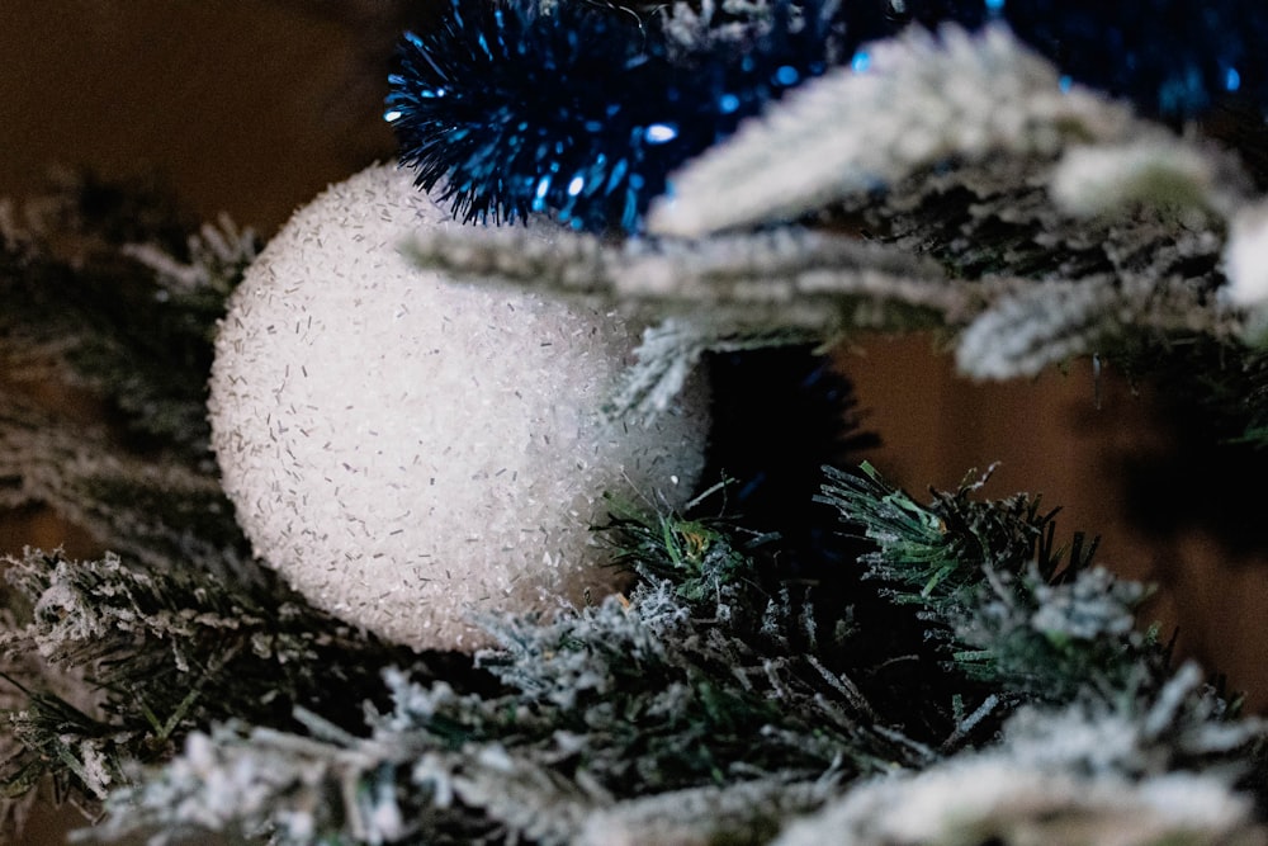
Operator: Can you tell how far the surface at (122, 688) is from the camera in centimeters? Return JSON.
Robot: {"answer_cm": 27.8}
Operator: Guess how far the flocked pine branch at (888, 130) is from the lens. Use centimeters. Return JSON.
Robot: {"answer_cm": 17.2}
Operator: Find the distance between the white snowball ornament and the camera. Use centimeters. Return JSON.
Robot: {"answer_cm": 24.9}
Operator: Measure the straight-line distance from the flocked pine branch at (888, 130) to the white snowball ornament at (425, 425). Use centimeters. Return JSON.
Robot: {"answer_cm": 10.5}
